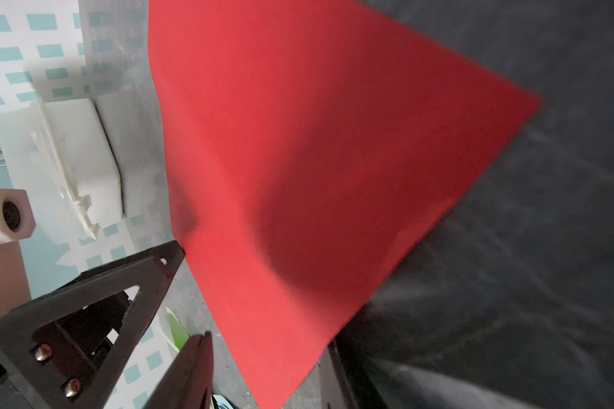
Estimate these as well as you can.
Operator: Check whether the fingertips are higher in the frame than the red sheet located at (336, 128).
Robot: no
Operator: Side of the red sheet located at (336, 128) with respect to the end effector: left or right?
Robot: right
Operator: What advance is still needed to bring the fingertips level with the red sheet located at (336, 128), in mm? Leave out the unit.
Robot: 6
